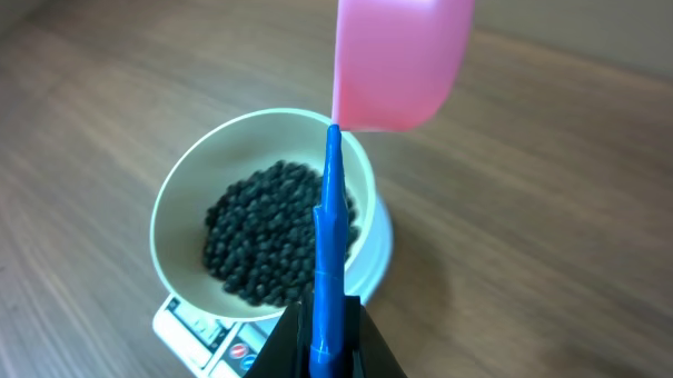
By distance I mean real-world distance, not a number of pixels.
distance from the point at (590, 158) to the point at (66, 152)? 61.8 centimeters
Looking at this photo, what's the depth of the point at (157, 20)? 58.8 centimeters
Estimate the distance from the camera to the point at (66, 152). 47.8 centimeters
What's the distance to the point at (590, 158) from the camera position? 33.4 centimeters
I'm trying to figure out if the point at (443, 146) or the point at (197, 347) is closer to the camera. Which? the point at (197, 347)
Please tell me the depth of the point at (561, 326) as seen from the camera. 27.6 centimeters
